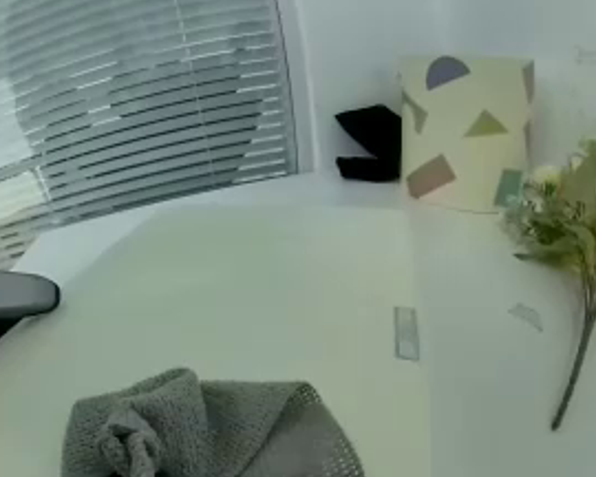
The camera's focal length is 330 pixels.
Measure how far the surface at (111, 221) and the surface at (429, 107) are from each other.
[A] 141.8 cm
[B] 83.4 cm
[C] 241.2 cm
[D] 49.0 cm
D
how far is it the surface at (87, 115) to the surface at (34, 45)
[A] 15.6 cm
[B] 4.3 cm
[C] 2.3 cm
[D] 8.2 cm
A
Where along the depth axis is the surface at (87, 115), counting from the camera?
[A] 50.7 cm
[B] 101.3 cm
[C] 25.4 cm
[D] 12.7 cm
A
